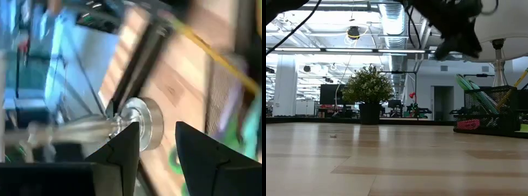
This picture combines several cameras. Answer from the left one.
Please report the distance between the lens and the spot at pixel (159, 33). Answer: 14.9 inches.
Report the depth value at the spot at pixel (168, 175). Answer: 14.6 inches.
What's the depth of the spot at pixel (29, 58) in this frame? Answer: 156.9 inches.
